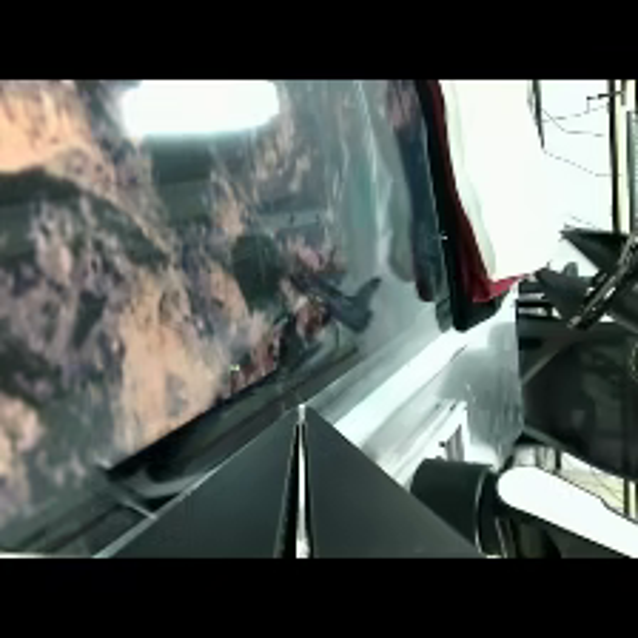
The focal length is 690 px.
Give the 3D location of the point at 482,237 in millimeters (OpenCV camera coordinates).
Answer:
(227, -114, 840)

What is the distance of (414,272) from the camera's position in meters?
0.845

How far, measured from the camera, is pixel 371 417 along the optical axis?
2.277 feet

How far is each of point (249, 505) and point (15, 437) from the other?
30.5 cm

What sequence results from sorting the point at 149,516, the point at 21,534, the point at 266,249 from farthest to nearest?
the point at 266,249 → the point at 21,534 → the point at 149,516

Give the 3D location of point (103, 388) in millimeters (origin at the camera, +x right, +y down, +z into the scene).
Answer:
(-124, 37, 436)

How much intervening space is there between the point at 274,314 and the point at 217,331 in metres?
0.078

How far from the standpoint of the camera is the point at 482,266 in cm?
86.8

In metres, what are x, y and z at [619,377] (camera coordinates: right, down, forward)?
(0.870, 0.127, 1.849)

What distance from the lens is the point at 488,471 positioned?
0.709 m

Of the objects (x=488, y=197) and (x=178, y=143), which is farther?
(x=488, y=197)

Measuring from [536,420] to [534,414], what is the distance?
0.018 metres

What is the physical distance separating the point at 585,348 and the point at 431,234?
117.7cm

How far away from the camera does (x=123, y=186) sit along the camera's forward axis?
17.63 inches

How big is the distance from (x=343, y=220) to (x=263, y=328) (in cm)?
17.6

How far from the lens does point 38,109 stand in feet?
1.284

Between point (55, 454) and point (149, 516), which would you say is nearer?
point (149, 516)

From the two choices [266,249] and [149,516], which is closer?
[149,516]

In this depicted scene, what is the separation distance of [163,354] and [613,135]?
89.15 inches

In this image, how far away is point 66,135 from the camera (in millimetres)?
409

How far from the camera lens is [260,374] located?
1.894ft

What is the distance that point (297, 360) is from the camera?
0.624 m

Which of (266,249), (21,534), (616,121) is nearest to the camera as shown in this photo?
(21,534)
